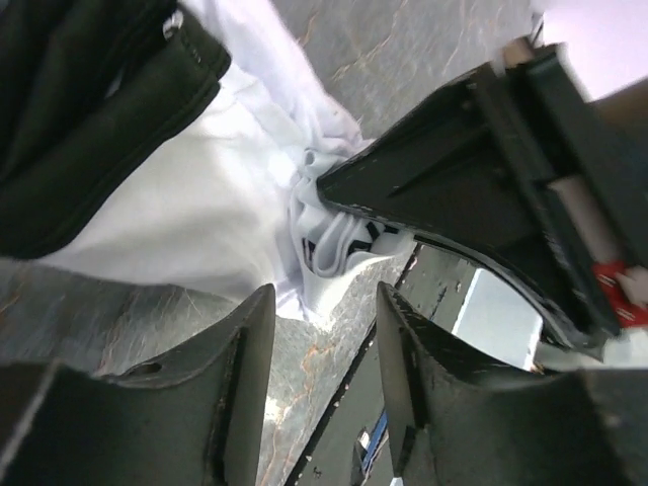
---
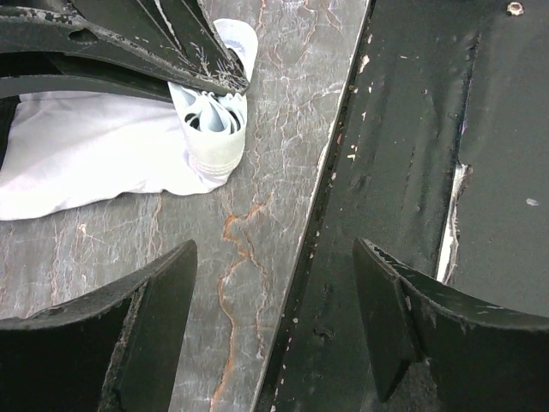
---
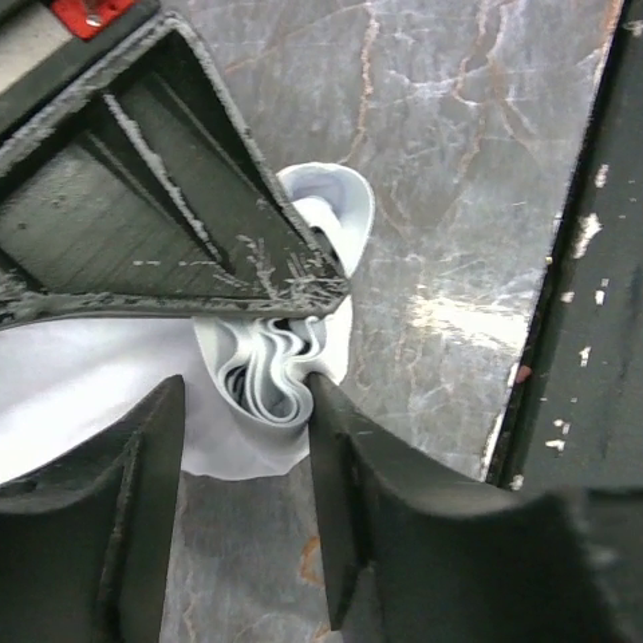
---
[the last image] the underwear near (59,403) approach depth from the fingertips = 0.5 cm
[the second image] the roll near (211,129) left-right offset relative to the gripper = 3.0 cm left
